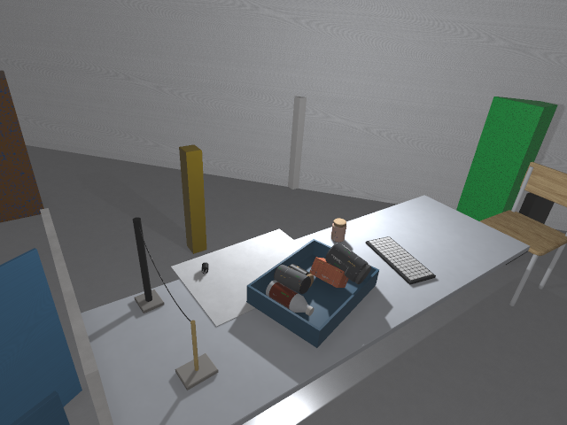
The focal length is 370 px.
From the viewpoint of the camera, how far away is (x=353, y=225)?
181.8 cm

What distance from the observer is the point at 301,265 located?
1.509 m

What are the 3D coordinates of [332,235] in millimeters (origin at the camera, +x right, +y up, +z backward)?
(220, -101, -1673)

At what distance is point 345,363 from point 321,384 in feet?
0.673

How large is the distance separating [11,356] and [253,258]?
1.010 meters

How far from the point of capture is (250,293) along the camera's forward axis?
127.7 cm

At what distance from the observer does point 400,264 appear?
1.536m

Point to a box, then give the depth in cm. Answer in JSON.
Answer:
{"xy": [329, 273], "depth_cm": 136.4}

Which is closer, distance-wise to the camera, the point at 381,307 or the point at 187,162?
the point at 381,307

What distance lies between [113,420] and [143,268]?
0.431 meters

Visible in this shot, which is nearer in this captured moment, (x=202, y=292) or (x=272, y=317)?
(x=272, y=317)

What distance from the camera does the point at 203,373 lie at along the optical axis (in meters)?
1.040

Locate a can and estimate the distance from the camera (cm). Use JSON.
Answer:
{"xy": [292, 279], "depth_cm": 129.3}

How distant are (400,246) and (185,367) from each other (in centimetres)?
103.9

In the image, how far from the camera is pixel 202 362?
1069 millimetres

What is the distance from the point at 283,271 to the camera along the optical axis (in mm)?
1322

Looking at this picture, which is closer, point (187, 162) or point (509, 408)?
point (509, 408)

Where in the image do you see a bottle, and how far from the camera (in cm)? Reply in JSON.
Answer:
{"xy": [288, 297], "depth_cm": 126.0}

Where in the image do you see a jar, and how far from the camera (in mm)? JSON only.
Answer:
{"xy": [338, 230], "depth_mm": 1643}

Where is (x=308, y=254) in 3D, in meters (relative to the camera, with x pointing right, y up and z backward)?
(0.105, -0.174, -1.550)

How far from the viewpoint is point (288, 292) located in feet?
4.174
